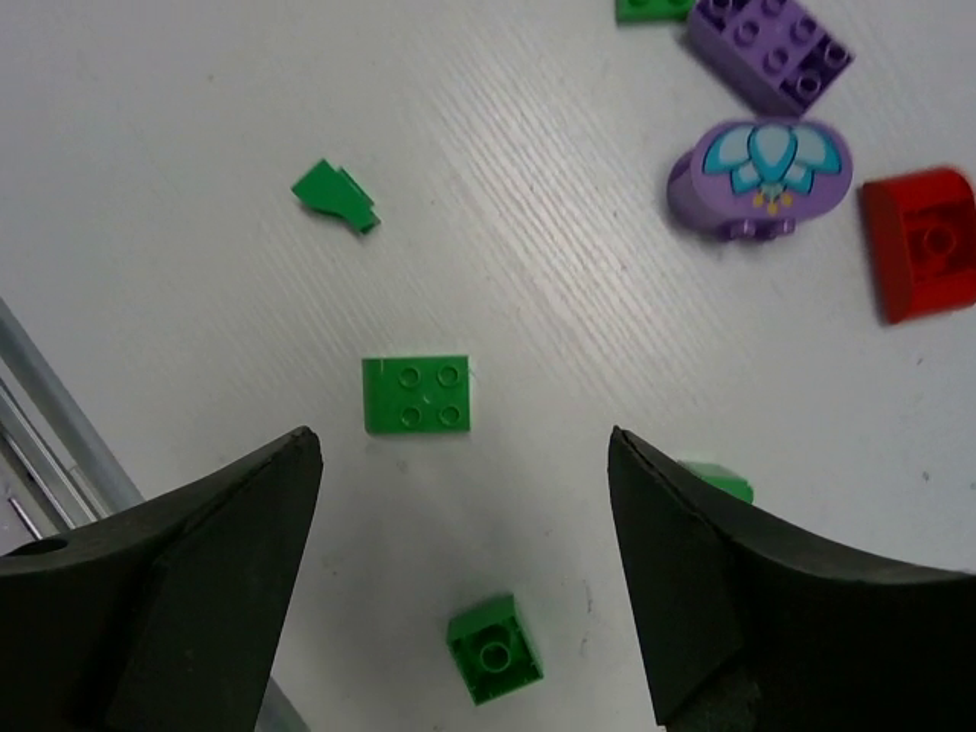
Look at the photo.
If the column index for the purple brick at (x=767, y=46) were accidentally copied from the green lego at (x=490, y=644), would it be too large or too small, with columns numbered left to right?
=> too small
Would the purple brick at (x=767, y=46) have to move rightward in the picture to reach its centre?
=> no
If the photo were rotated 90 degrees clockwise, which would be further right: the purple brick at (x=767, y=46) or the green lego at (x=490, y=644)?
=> the purple brick
